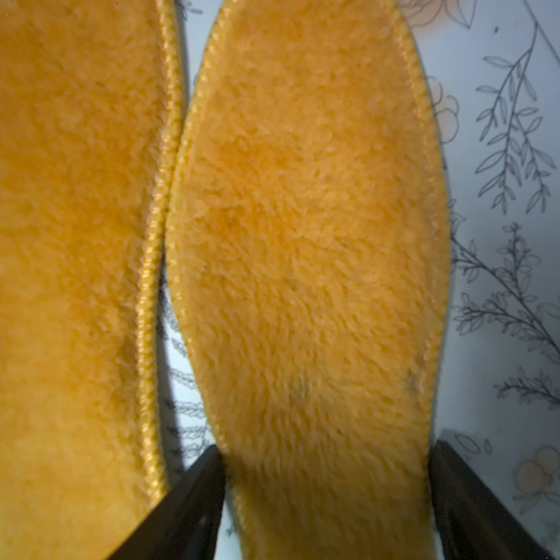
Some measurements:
1. How far is the orange insole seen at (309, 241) from where the fingertips are? Roughly is fine.
0.06 m
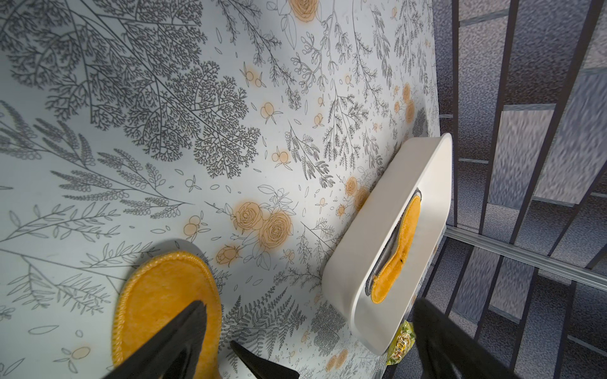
2. How far is the box seen at (378, 230) from where the fingertips are? Roughly is fine.
0.22 m
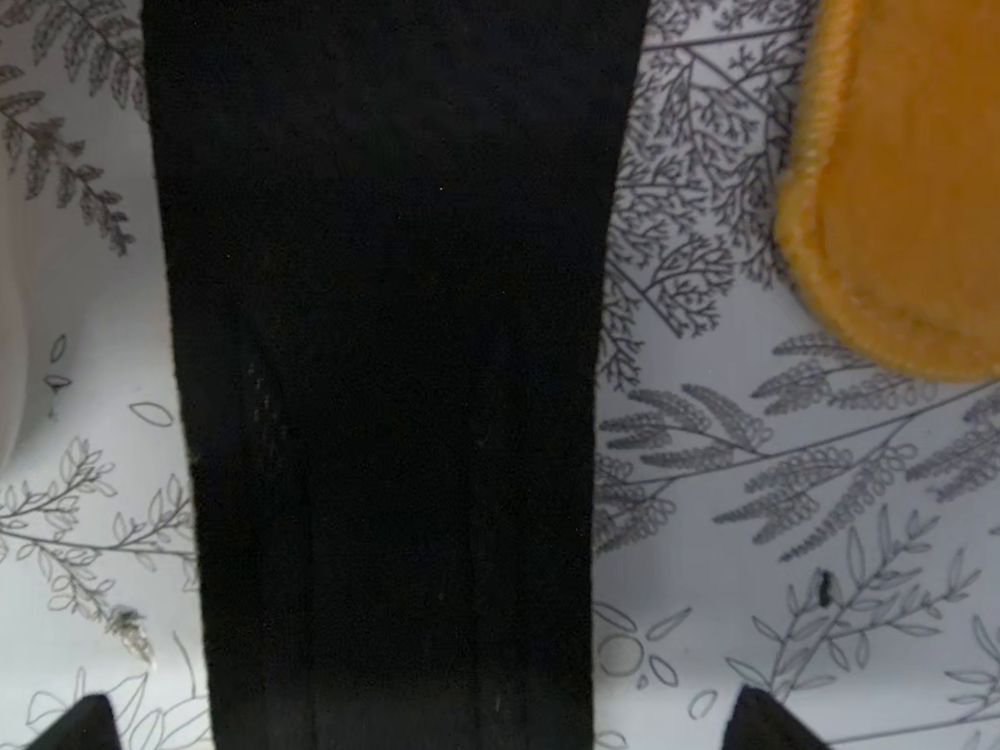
3. How far is the black insole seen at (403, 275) from where the fingertips are? Roughly is fine.
0.06 m
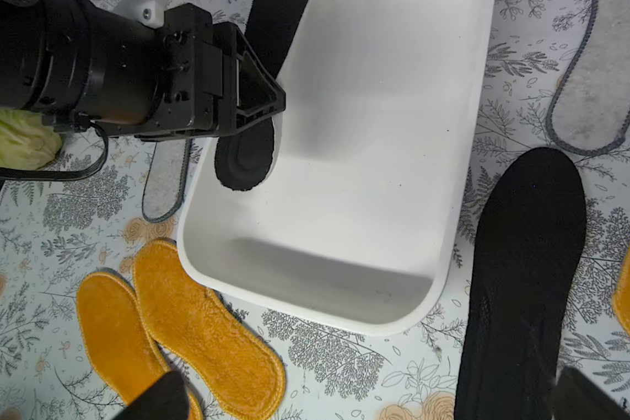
4. How far is the storage box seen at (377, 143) from where the fingertips are? Roughly is fine.
0.29 m
